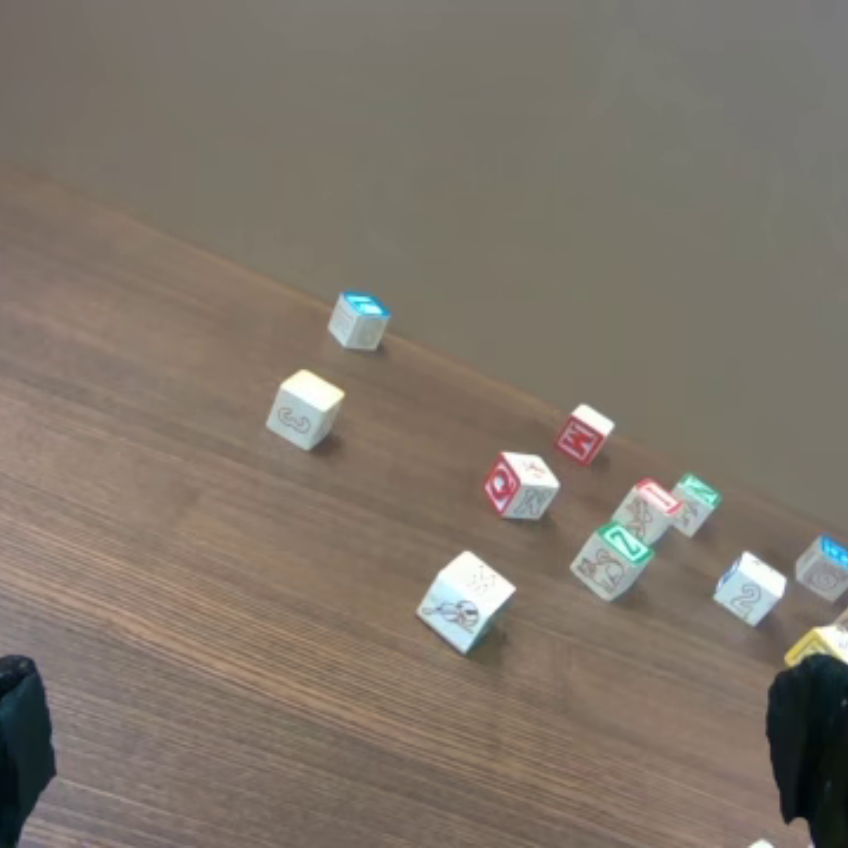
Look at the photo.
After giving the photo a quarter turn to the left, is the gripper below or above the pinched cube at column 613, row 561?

Below.

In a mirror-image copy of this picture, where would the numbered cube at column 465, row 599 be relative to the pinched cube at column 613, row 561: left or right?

Right.

